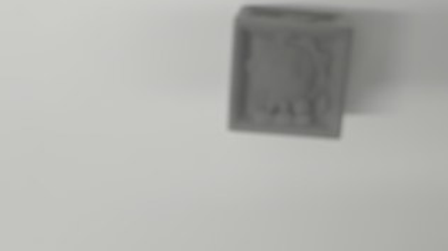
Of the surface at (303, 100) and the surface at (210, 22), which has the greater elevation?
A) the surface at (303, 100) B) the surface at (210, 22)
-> A
